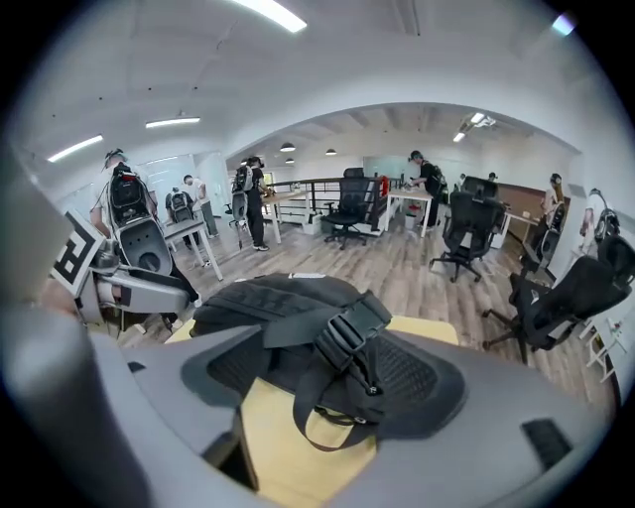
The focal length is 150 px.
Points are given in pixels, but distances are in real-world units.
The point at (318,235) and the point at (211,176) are 4.3 metres apart.
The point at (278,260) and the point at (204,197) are 2.6 metres apart.
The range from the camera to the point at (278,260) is 2.1 metres.
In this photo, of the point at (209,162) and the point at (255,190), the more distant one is the point at (209,162).
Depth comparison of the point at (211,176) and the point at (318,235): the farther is the point at (211,176).
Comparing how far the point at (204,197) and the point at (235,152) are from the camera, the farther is the point at (235,152).
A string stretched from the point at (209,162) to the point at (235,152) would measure 1.1 metres.
